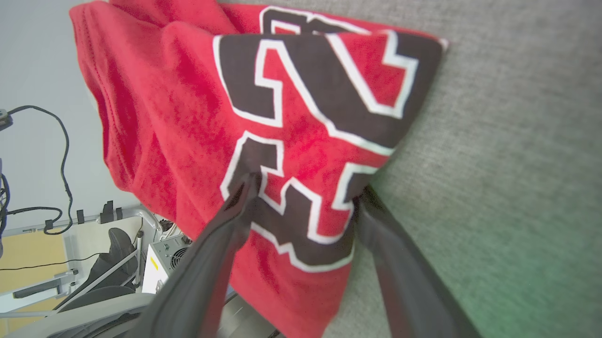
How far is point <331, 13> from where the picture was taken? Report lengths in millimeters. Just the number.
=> 85
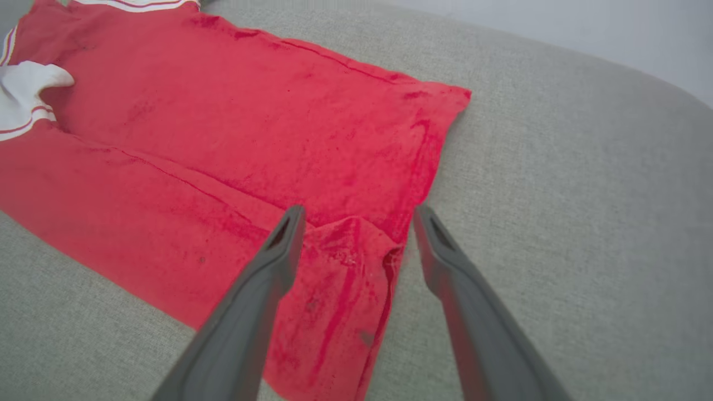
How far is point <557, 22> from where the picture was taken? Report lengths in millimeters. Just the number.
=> 392
